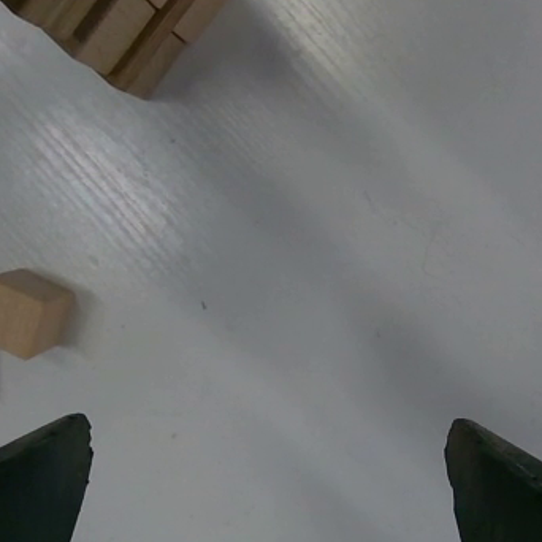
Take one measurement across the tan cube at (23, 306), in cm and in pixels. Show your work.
Physical size ≈ 3.8 cm
Opposite edges: (5, 349), (37, 275)
Size in the image = √((37 − 5)² + (349 − 275)²) = 81 px
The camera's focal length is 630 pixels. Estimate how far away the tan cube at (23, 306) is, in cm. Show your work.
Distance = focal length × physical size / size in the image = 630 × 3.8 / 81 = 29.6 cm
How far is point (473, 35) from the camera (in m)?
0.253
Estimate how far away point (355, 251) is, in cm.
28.1
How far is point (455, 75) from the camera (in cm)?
25.8
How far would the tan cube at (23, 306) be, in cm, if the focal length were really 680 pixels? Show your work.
Distance = focal length × physical size / size in the image = 680 × 3.8 / 81 = 31.9 cm
